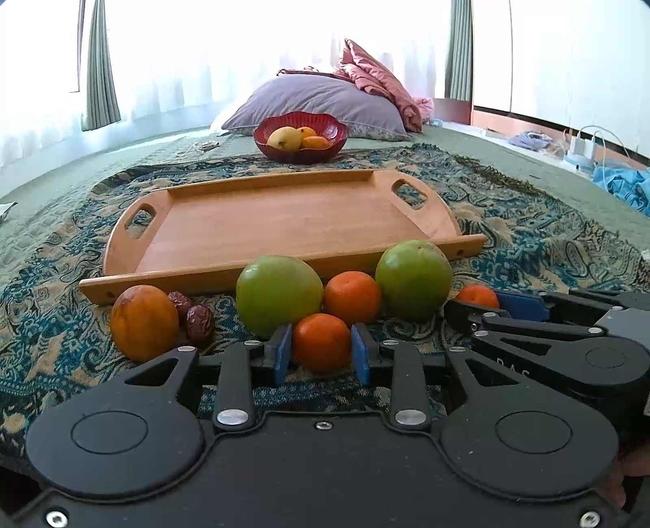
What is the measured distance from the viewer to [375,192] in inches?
16.39

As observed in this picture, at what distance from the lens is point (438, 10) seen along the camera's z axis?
4.358 ft

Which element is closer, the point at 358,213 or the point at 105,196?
the point at 358,213

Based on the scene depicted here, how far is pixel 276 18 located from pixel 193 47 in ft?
1.611

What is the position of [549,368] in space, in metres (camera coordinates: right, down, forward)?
(0.079, 0.040, 0.079)

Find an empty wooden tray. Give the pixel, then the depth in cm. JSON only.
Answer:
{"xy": [284, 219], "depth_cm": 33.7}

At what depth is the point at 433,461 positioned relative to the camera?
0.045 meters

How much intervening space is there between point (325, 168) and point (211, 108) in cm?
131.9

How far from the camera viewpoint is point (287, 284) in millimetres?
174

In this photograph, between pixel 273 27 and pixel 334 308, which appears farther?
pixel 273 27

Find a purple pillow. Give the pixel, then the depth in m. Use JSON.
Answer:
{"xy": [317, 102], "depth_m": 0.967}

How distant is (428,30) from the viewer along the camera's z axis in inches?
55.12

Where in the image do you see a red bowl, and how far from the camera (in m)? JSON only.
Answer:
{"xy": [301, 152], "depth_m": 0.593}

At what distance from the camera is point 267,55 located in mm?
1398

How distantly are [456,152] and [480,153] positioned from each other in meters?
0.093

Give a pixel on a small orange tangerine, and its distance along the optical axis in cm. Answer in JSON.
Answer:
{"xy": [321, 341], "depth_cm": 15.5}

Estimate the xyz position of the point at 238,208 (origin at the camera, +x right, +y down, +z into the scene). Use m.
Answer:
(-0.107, -0.060, 0.370)

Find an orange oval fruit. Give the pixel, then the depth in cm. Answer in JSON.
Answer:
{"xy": [144, 321], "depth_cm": 15.5}

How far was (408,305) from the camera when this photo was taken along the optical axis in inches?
7.82

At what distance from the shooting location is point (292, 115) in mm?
715

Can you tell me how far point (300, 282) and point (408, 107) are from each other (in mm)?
1077
